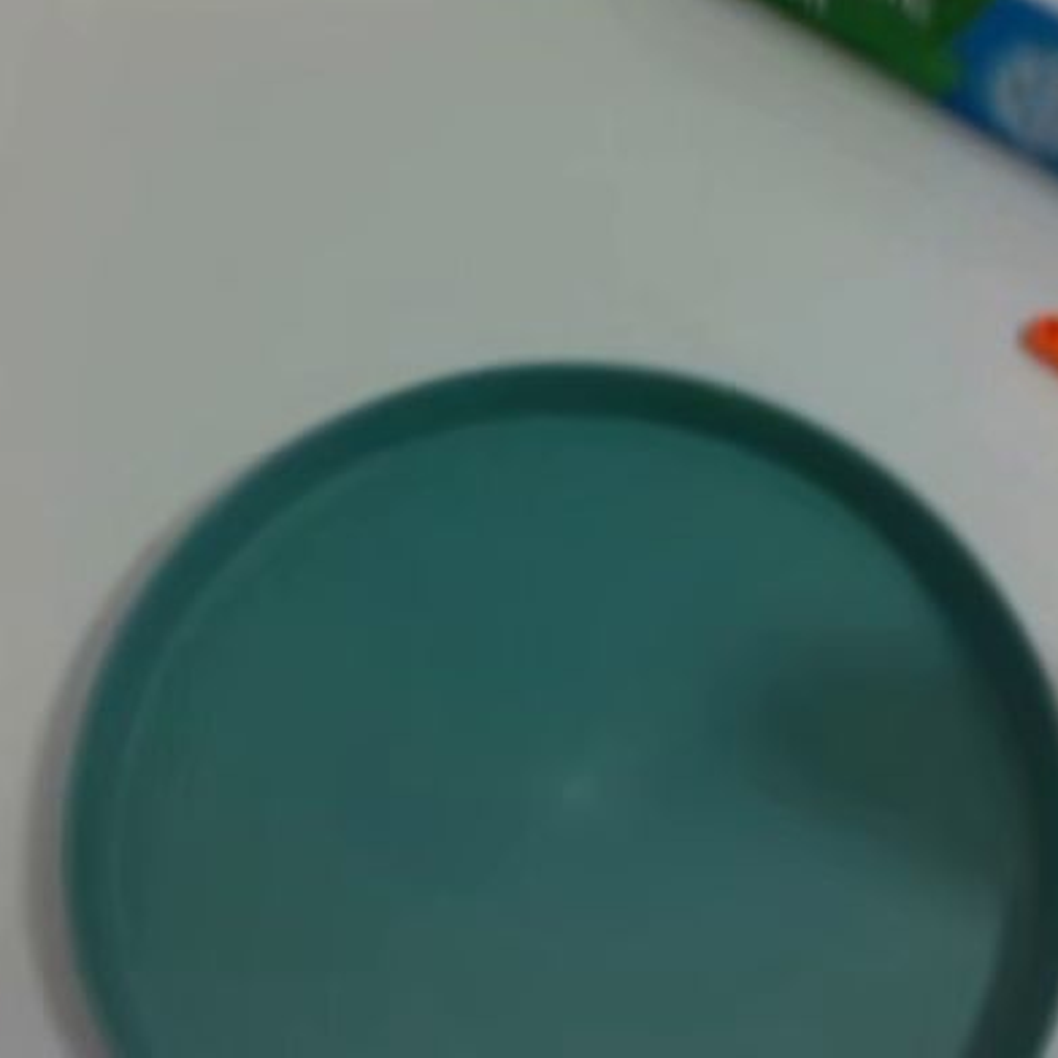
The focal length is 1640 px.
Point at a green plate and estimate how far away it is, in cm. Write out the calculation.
Location: (566, 718)
Edge pixels: (87, 711), (1056, 711)
Apparent size = 1056 − 87 = 969 px
Actual size ≈ 22.4 cm
Depth = focal length × actual size / apparent size = 1640 × 22.4 / 969 = 37.9 cm
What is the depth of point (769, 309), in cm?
47.3
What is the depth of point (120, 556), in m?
0.415
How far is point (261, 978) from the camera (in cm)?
35.0
